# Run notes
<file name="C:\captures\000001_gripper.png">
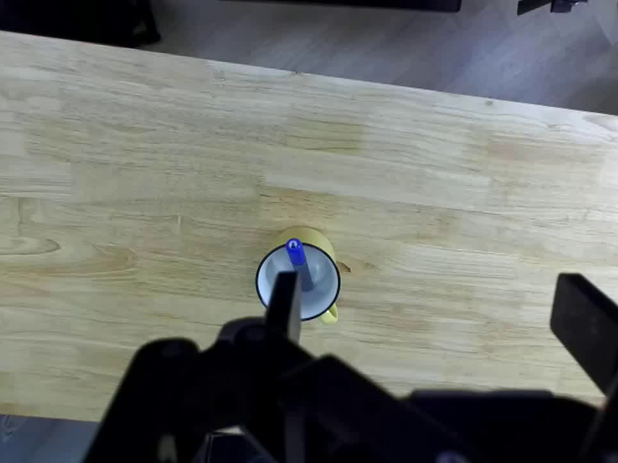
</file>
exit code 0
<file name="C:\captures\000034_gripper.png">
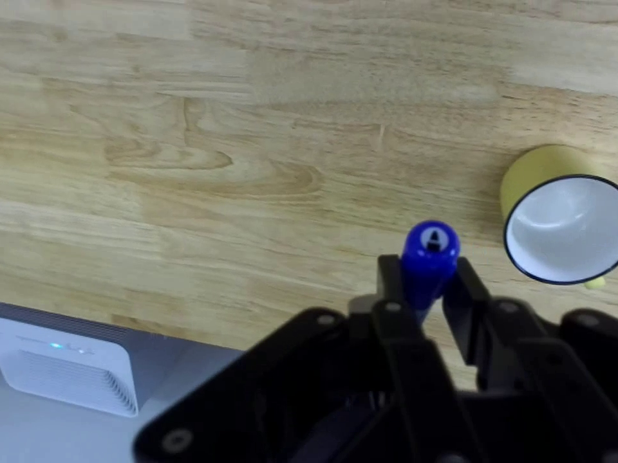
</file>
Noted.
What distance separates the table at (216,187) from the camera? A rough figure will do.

That's 509 mm.

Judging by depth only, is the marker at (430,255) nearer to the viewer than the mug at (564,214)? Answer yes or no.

yes

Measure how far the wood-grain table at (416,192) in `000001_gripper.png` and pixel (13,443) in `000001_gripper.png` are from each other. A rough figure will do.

I get 1128 mm.

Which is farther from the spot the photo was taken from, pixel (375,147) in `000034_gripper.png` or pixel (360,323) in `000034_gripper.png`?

Pixel (375,147) in `000034_gripper.png`, it's more distant.

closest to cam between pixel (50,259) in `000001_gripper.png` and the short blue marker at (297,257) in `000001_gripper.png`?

The short blue marker at (297,257) in `000001_gripper.png` sits closer.

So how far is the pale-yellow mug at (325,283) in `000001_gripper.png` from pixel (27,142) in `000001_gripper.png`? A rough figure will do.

390 mm or so.

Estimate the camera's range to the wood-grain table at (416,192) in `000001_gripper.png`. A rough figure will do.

Roughly 587 mm from the viewpoint.

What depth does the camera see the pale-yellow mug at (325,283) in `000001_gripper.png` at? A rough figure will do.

Estimated at 538 mm.

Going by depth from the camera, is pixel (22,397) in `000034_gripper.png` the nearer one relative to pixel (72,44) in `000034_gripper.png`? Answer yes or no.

no

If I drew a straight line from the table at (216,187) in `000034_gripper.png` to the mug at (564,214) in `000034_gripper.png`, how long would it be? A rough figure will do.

Approximately 343 mm.

